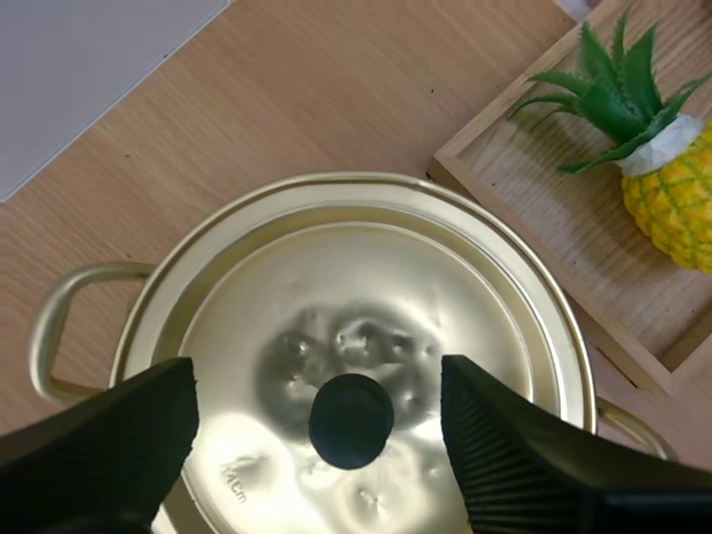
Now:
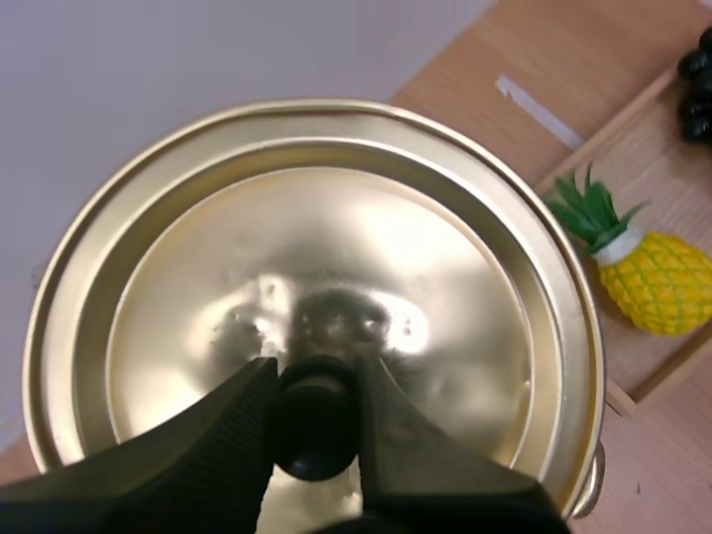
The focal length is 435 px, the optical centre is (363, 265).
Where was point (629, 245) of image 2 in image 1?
[682, 138]
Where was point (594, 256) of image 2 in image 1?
[622, 163]
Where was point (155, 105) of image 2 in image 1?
out of view
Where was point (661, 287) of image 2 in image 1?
out of view
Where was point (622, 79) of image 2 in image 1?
out of view
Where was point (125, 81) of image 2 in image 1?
out of view
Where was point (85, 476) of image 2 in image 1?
on the gripper
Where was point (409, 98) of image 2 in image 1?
out of view
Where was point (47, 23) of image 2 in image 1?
out of view
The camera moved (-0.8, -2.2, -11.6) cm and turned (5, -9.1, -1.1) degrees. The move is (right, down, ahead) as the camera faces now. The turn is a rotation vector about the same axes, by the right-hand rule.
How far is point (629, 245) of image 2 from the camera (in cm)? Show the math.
Same point in image 1: (682, 138)
Lens distortion: small
With the camera's turn undone = (682, 138) rotated by (-5, 9.1, 1.1) degrees = (796, 171)
Shift in x = 796 - 629 = 167 px
Pixels from centre = 796 - 363 = 433 px
Depth = (focal length * move right - pixels from centre * move ahead) / shift = (435 * (-0.8) - 433 * (-11.6)) / 167 = (-348 - (-5022.8)) / 167 = 4674.8 / 167 = 28.0 cm
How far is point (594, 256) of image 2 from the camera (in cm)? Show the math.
Same point in image 1: (622, 163)
Lens distortion: small
With the camera's turn undone = (622, 163) rotated by (-5, 9.1, 1.1) degrees = (722, 199)
Shift in x = 722 - 594 = 128 px
Pixels from centre = 722 - 363 = 359 px
Depth = (focal length * move right - pixels from centre * move ahead) / shift = (435 * (-0.8) - 359 * (-11.6)) / 128 = (-348 - (-4164.4)) / 128 = 3816.4 / 128 = 29.8 cm
